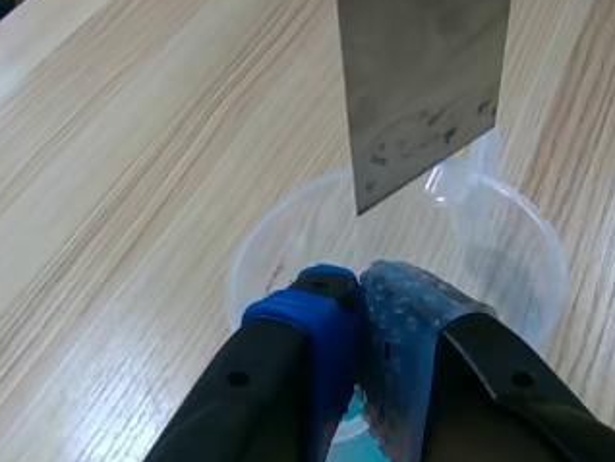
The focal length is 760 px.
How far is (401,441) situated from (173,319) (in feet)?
0.739

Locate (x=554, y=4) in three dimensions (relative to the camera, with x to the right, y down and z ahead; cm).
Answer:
(14.4, -13.2, 45.1)

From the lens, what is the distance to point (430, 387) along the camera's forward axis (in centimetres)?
10.5

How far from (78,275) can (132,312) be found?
0.041 m

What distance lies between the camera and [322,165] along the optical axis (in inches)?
15.19

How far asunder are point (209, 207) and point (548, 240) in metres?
0.203

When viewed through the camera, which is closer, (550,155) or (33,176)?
(550,155)

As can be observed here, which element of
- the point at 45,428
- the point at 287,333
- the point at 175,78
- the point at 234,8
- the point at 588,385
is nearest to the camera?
the point at 287,333

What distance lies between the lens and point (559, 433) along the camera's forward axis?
81 mm

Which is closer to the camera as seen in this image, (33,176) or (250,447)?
(250,447)

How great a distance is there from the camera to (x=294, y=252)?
0.810 ft

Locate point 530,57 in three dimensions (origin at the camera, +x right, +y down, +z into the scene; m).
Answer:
(0.122, -0.095, 0.420)

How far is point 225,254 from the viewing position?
1.153 feet

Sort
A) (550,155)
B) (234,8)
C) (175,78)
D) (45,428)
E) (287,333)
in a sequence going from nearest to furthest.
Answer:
1. (287,333)
2. (45,428)
3. (550,155)
4. (175,78)
5. (234,8)

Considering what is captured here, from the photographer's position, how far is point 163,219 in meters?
0.376

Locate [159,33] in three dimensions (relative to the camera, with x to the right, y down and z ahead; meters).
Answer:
(-0.098, -0.130, 0.505)

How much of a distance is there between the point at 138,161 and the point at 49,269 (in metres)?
0.081

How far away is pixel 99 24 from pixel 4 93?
85mm

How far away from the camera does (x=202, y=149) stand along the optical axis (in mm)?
410

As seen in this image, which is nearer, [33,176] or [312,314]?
[312,314]

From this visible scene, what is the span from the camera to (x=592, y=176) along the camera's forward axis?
34.7 centimetres

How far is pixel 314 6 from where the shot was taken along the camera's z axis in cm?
49.6

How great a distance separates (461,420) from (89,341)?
257mm
